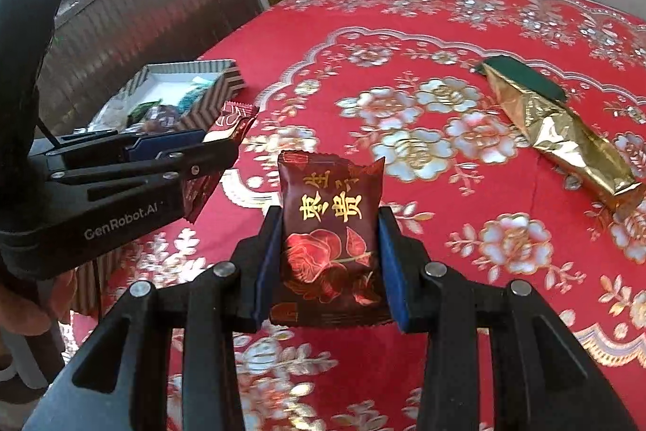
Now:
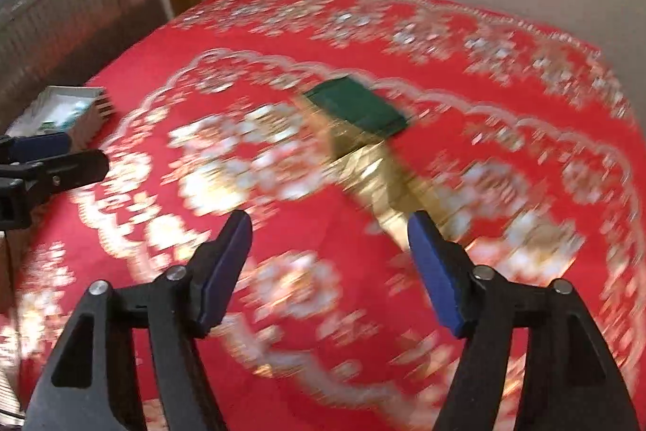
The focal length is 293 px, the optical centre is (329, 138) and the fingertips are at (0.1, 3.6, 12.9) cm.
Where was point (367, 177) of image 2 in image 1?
[562, 139]
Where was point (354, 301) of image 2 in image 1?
[564, 255]
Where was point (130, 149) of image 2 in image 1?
[283, 122]
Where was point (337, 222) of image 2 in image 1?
[539, 183]
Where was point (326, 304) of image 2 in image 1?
[543, 260]
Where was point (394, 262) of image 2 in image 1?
[590, 217]
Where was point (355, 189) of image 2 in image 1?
[550, 152]
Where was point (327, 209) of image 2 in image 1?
[529, 172]
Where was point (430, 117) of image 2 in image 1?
[579, 94]
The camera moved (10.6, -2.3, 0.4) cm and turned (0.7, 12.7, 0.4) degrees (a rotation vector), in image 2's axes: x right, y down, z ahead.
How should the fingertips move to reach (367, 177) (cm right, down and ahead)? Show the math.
Same point in image 1: (562, 139)
Lens distortion: too large to triangulate
Depth ≈ 19.6 cm
Right of the camera = (x − centre x) × depth ÷ focal length = (367 − 329) × 19.6 ÷ 293 = 2.5 cm
Down from the camera = (y − centre y) × depth ÷ focal length = (177 − 138) × 19.6 ÷ 293 = 2.6 cm
Offset = (right, down, depth) − fingertips = (2.5, 2.6, 19.6) − (0.1, 3.6, 12.9) = (2.4, -1.0, 6.7) cm
Between the fingers? no
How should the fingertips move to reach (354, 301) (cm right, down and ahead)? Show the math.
Same point in image 1: (564, 255)
Lens distortion: too large to triangulate
Depth ≈ 15.7 cm
Right of the camera ≈ 1.5 cm
Down from the camera ≈ 9.9 cm
Offset = (right, down, depth) − fingertips = (1.5, 9.9, 15.7) − (0.1, 3.6, 12.9) = (1.4, 6.3, 2.8) cm
Between the fingers? no
